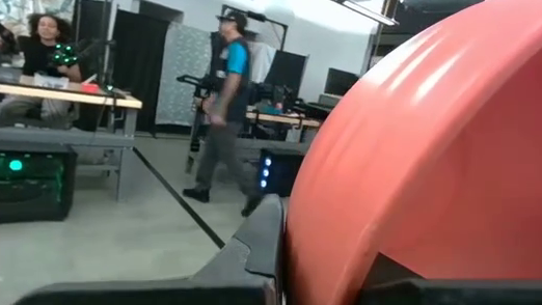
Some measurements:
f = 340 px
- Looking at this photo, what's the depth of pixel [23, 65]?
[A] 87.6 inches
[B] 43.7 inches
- A
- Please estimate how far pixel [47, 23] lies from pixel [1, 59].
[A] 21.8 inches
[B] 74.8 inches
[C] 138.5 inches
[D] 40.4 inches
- A
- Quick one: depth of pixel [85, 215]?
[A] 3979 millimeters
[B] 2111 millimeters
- B
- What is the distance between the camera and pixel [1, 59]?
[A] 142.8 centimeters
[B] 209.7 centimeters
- B
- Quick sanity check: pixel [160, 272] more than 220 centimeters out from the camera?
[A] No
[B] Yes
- A
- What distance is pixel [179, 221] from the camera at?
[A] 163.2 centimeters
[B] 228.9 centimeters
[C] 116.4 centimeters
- B
